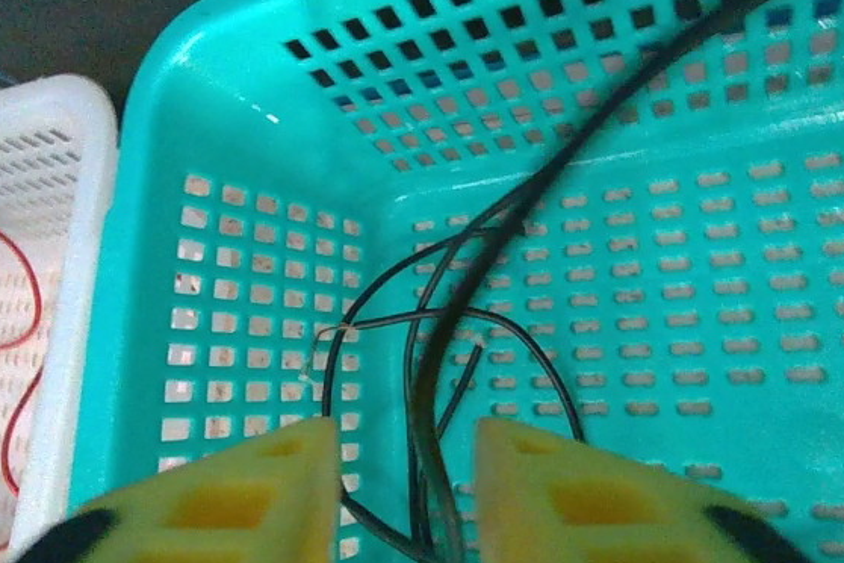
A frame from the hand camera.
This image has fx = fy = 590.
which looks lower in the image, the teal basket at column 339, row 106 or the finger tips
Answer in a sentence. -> The finger tips are lower in the image.
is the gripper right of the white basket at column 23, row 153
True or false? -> True
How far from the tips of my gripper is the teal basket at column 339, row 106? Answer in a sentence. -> The gap is 0.136m.
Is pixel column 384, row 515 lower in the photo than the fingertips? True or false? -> True.
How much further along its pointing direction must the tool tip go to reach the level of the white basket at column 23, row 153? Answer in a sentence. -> It's 0.169m.
